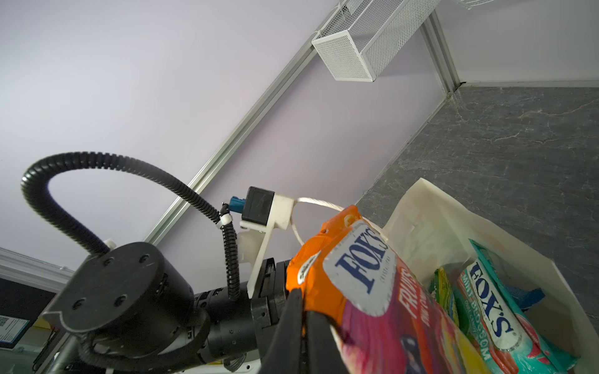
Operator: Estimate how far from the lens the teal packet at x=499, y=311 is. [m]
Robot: 0.217 m
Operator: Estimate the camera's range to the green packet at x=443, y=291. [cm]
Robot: 29.5 cm
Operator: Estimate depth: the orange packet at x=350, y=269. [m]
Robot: 0.093 m
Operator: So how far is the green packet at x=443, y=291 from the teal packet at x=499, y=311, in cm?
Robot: 8.1 cm
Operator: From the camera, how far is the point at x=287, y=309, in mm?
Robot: 72 mm
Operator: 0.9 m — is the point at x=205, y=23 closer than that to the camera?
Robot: yes
